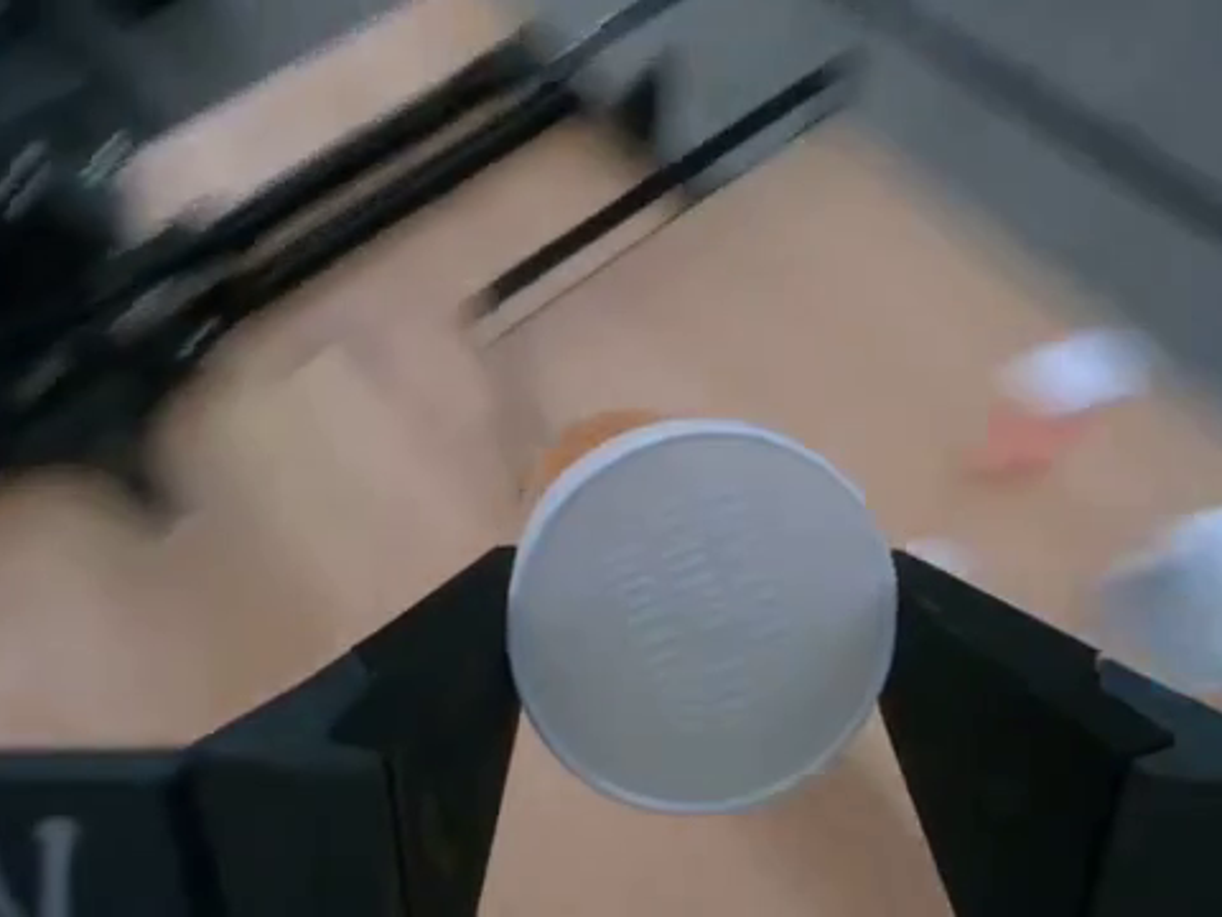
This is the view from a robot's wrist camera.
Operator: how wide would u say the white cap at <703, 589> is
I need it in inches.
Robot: 1.7
